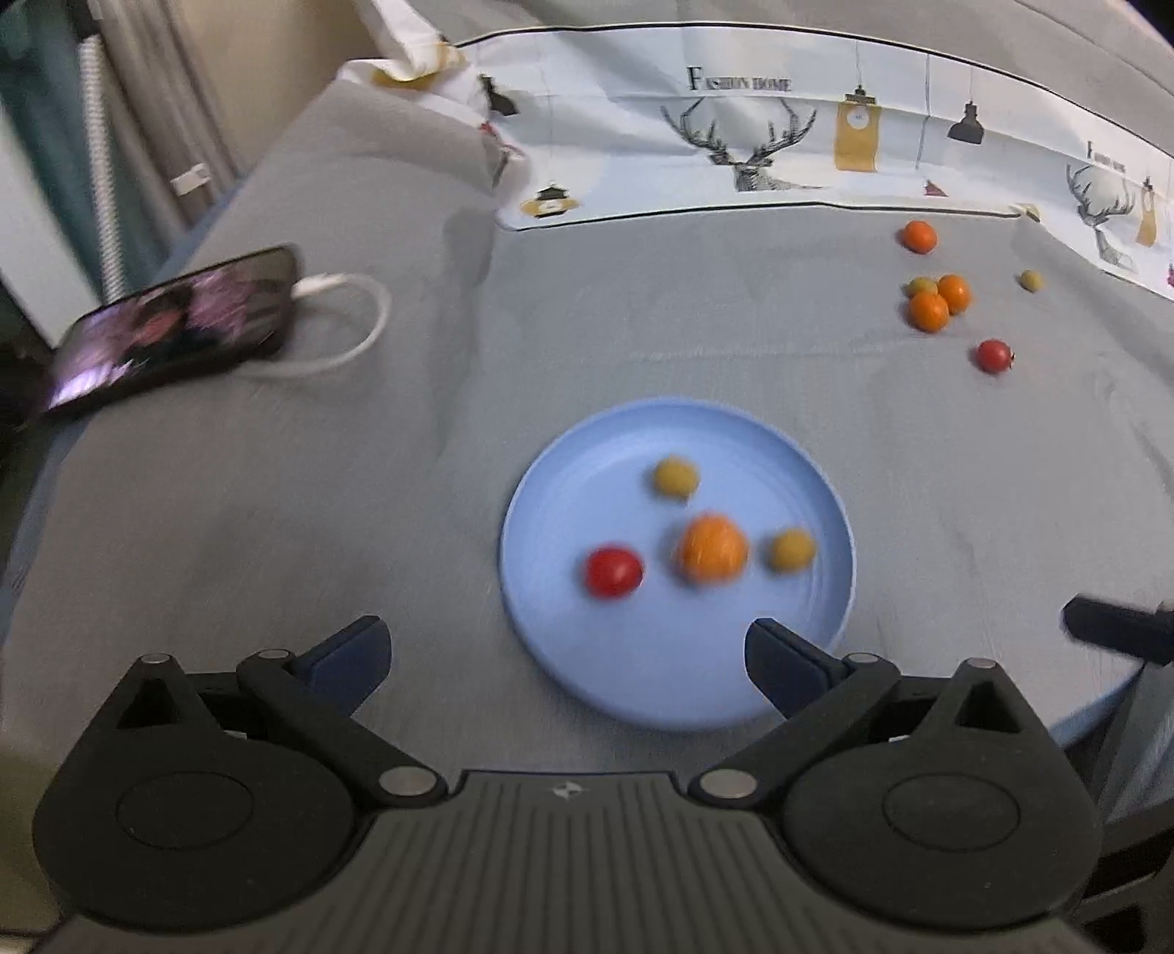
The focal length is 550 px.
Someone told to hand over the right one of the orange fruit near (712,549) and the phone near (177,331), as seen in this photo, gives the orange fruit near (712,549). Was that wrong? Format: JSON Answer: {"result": "no"}
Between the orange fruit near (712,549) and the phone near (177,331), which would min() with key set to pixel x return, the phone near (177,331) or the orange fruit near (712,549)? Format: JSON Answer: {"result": "the phone"}
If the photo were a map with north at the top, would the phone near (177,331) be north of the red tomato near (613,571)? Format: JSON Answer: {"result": "yes"}
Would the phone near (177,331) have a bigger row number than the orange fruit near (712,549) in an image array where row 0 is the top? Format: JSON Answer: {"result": "no"}
